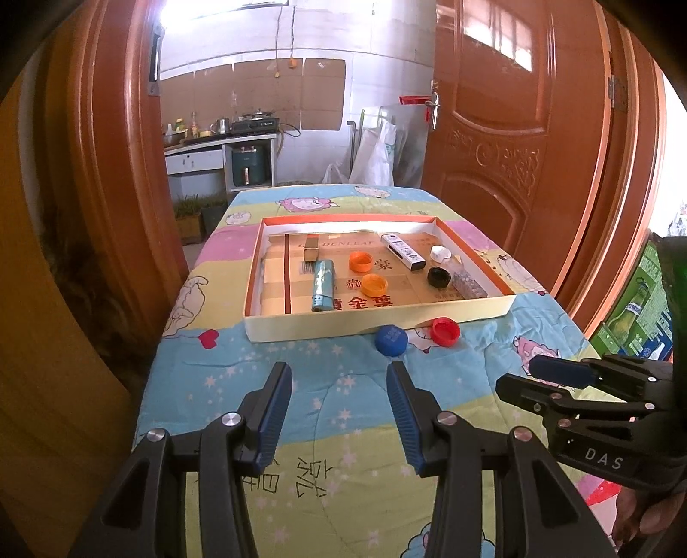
**Question:** Depth to the spot at (369, 516), please. Answer in cm. Just the number.
**Answer:** 12.6

**Question:** Verify: the spot at (551, 328) has smaller depth from the camera than the spot at (561, 248). Return a boolean.
**Answer:** true

**Question:** I want to know how far the spot at (239, 136) is from the camera. Answer in cm. Just the number.
**Answer:** 132.8

**Question:** What is the distance between the camera and the spot at (448, 147) in cm? Just the number.
**Answer:** 88.3

**Question:** Which has the larger distance to the camera, the spot at (189, 292) or the spot at (198, 267)?
**Answer:** spot at (198, 267)

**Question:** Can you measure the spot at (561, 248) to the spot at (189, 292) in cm? Just the number.
**Answer:** 78.7

